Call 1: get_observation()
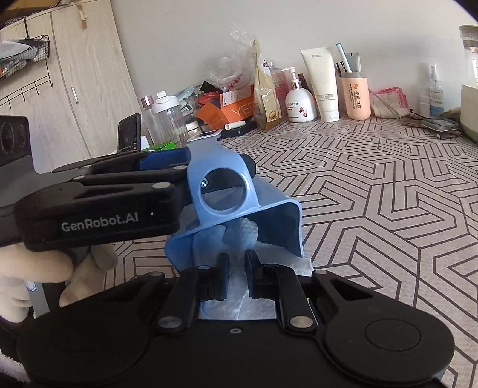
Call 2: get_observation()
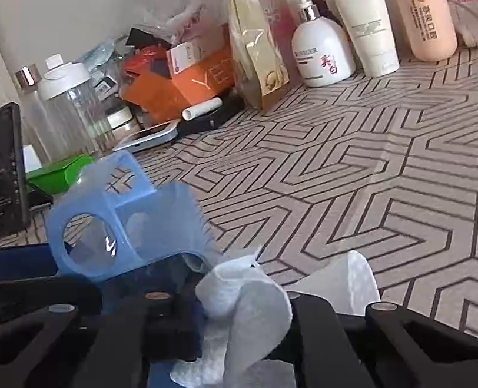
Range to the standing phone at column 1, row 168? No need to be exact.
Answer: The camera is 49 cm from the standing phone at column 1, row 168.
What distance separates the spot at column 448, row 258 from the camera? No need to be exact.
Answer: It's 19 cm away.
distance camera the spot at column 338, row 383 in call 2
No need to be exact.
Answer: Approximately 6 cm.
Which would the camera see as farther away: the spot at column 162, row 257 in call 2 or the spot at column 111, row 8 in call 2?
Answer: The spot at column 111, row 8 in call 2 is the more distant one.
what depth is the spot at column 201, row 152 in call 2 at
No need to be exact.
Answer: About 48 cm from the camera.
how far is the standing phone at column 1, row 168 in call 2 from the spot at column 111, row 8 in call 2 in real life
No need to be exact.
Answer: Best guess: 47 cm.
